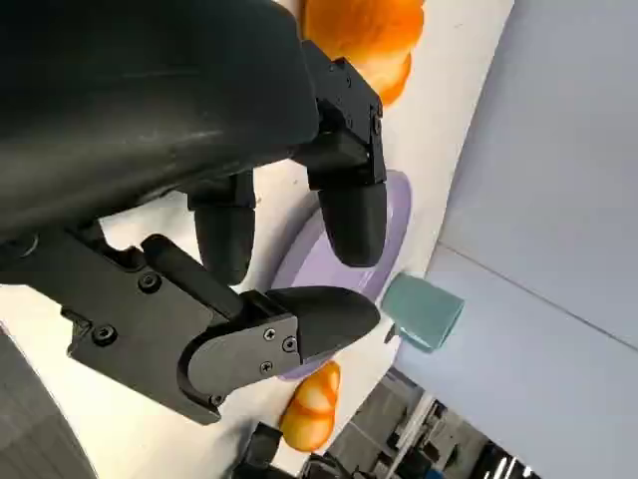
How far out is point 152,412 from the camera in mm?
237

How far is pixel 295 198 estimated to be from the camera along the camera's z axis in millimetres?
269

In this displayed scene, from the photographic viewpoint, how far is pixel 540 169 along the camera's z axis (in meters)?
0.492

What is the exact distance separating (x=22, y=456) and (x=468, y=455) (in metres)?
4.217

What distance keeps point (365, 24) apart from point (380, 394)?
361.5cm

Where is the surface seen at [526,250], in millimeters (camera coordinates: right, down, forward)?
(287, 14, 554)

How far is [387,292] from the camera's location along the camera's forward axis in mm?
540

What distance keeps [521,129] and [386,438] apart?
13.563 ft

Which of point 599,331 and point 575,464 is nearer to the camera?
point 599,331

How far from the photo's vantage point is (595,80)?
1.370 feet

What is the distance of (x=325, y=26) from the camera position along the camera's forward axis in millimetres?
180

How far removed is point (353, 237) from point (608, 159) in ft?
1.450

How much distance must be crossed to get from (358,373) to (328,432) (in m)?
0.185

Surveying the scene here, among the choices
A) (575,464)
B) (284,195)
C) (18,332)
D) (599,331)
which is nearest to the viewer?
(18,332)

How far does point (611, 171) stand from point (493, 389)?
17.05 inches

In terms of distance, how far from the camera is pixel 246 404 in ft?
1.125

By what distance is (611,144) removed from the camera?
43.4 centimetres

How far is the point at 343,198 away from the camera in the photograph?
0.141m

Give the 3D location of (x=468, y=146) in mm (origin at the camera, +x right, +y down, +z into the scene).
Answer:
(198, -131, 540)

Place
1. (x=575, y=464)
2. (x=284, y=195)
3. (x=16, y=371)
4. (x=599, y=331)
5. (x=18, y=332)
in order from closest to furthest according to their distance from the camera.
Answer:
(x=18, y=332)
(x=284, y=195)
(x=599, y=331)
(x=575, y=464)
(x=16, y=371)

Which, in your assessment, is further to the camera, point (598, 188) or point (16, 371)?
point (16, 371)

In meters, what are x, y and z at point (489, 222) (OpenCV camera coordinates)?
(0.241, -0.028, 0.570)
